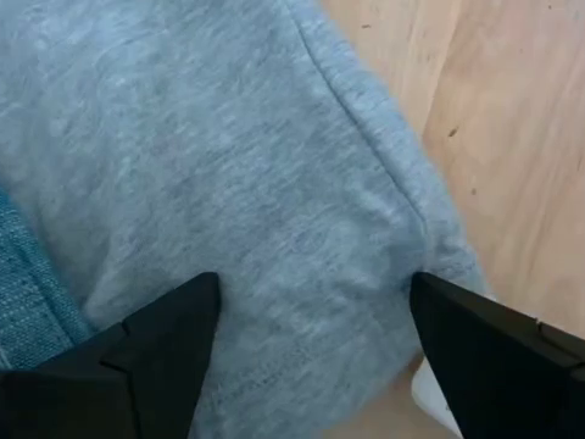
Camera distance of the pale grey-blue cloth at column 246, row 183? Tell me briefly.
Estimated at 0.108 metres.
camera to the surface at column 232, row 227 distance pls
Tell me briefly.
Depth: 0.108 metres.
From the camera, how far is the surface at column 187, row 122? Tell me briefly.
The surface at column 187, row 122 sits about 0.106 metres away.
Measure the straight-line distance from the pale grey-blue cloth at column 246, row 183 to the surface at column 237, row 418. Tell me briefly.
About 0.066 metres apart.
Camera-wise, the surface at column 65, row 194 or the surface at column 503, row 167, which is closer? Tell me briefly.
The surface at column 65, row 194 sits closer.
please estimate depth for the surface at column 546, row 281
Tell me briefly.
Maybe 0.132 metres.
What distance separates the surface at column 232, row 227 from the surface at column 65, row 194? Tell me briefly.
Best guess: 0.046 metres.
